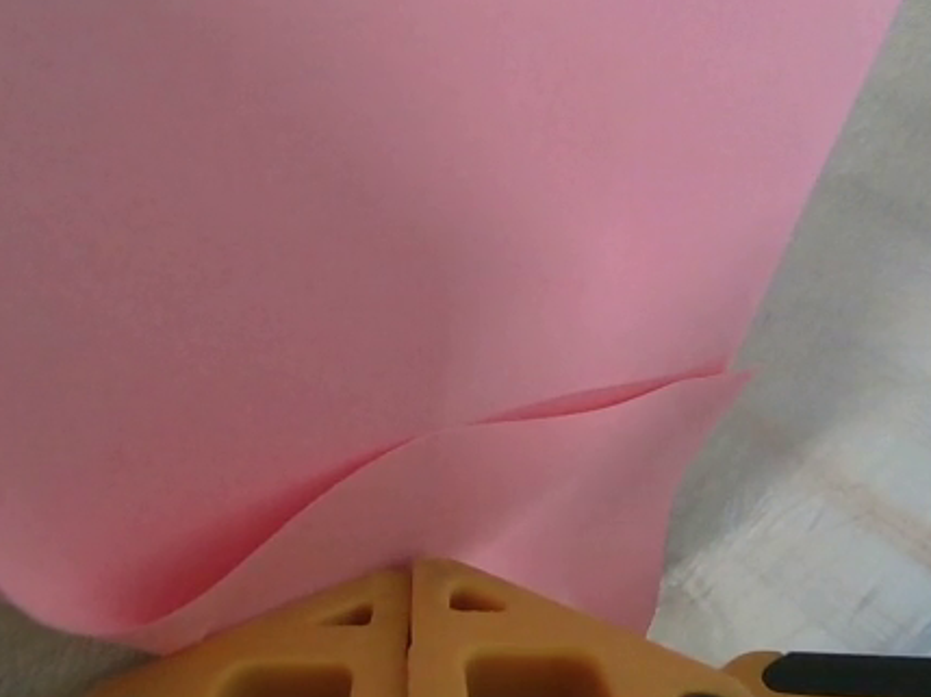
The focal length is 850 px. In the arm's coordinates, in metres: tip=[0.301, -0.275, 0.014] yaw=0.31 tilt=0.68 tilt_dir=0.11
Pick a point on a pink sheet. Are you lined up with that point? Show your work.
Pink sheet: pixel (363, 116)
Spot straight below the gripper: (396, 593)
Error right in the picture ≈ -0.004 m
Error up in the picture ≈ 0.057 m
Picture right, in the arm's axes = (cos(yaw), sin(yaw)) = (cos(0.31), sin(0.31)) = (0.952, 0.305)
Picture up, in the arm's axes = (-sin(yaw), cos(yaw)) = (-0.305, 0.952)
Move = error right × picture right + error up × picture up = -0.004 × (0.952, 0.305) + 0.057 × (-0.305, 0.952) = (-0.021, 0.053) m
Goal = tip + move = (0.301, -0.275) + (-0.021, 0.053) = (0.280, -0.222) m
Length of the move = √((-0.021)² + 0.053²) = 0.057 m
Lined up (within 0.02 m)? 0.057 ≥ 0.02, so no
